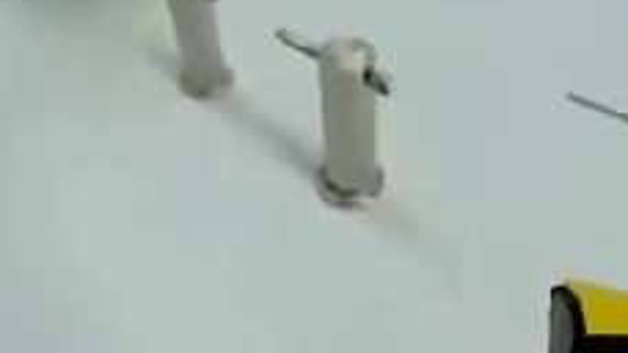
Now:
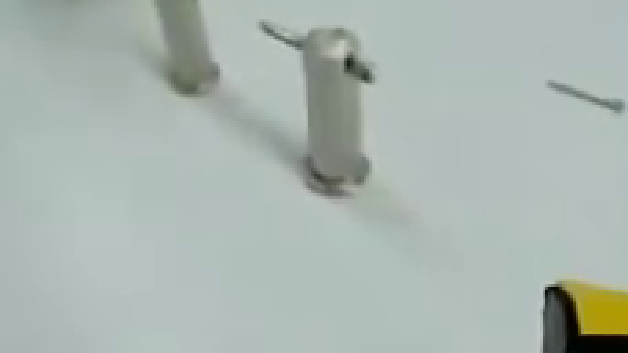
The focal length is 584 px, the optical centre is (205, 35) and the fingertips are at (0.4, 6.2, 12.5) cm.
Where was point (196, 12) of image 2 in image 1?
[210, 15]
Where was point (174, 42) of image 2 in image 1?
[187, 46]
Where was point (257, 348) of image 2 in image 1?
out of view
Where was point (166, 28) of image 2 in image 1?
[179, 32]
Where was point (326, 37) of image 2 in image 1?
[344, 48]
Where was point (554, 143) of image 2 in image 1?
[567, 155]
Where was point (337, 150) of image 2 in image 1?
[352, 162]
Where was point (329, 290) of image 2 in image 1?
[340, 301]
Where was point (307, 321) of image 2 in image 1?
[318, 331]
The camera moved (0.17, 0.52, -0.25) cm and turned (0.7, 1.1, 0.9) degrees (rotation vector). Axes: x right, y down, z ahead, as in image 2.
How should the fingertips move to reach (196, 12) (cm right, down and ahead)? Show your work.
In image 1: (210, 15)
Lens distortion: too large to triangulate
Depth by eye ≈ 26.9 cm
Right of the camera = (x - centre x) × depth / focal length = (196 - 205) × 26.9 / 584 = -0.4 cm
Down from the camera = (y - centre y) × depth / focal length = (12 - 35) × 26.9 / 584 = -1.1 cm
Offset = (right, down, depth) - fingertips = (-0.4, -1.1, 26.9) - (0.4, 6.2, 12.5) = (-0.8, -7.3, 14.4) cm
If I closed now, would that point be between the fingertips? no
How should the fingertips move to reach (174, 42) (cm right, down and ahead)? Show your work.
In image 1: (187, 46)
Lens distortion: too large to triangulate
Depth by eye ≈ 27.5 cm
Right of the camera = (x - centre x) × depth / focal length = (174 - 205) × 27.5 / 584 = -1.5 cm
Down from the camera = (y - centre y) × depth / focal length = (42 - 35) × 27.5 / 584 = 0.3 cm
Offset = (right, down, depth) - fingertips = (-1.5, 0.3, 27.5) - (0.4, 6.2, 12.5) = (-1.9, -5.9, 15.0) cm
If I closed now, would that point be between the fingertips? no
